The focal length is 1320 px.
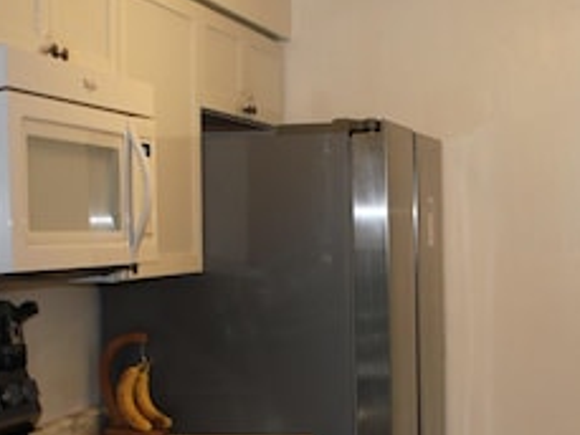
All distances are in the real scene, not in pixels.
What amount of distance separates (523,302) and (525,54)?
0.84 meters

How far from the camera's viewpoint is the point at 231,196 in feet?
12.4

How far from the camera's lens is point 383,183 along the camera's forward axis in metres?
3.70

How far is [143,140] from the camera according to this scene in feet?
10.2

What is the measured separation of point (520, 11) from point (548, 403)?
4.36 ft

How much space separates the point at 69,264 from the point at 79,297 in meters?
1.06

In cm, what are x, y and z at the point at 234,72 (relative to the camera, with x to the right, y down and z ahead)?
(-17, -44, 411)

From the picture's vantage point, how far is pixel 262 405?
3.72m

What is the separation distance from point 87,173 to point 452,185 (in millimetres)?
1955

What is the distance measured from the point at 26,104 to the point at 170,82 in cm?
104

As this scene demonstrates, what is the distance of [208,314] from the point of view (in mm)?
3761

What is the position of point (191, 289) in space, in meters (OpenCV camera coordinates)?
(-0.28, 0.21, 3.77)

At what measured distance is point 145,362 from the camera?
12.3 feet

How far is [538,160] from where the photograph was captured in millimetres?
4464

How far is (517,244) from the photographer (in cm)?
446

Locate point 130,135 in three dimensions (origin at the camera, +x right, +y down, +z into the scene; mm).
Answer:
(-358, -184, 3015)

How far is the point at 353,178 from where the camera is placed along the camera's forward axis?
3.68 m
